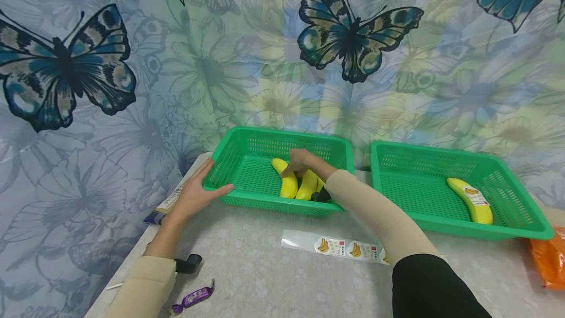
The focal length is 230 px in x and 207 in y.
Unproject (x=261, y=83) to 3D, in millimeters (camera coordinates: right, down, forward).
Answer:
(-50, -203, 564)

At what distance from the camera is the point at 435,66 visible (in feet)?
1.521

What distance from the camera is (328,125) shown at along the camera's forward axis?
63.3 centimetres

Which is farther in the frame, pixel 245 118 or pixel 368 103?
pixel 245 118

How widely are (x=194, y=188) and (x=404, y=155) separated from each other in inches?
22.04

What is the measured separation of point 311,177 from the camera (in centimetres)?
62.4

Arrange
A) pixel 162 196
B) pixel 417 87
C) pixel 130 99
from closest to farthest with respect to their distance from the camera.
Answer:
pixel 130 99 → pixel 417 87 → pixel 162 196

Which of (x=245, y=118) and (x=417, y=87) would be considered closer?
(x=417, y=87)

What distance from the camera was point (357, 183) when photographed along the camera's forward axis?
16.83 inches

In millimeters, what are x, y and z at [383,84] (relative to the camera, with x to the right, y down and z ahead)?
(228, -186, 515)

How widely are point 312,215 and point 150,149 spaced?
398mm

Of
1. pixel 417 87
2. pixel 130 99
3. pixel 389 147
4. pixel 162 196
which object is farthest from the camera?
pixel 389 147

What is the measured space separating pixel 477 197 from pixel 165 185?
775mm

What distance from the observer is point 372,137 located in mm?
628

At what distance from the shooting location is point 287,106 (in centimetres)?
60.7

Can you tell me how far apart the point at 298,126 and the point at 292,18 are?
0.954 ft

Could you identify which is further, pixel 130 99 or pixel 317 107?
pixel 317 107

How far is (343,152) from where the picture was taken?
2.041 feet

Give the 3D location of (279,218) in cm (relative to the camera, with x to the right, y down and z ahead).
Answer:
(-0.6, 16.1, 56.8)

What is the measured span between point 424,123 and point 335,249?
40.5cm

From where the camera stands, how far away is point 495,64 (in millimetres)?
435

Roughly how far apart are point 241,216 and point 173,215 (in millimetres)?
169

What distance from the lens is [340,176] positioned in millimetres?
452
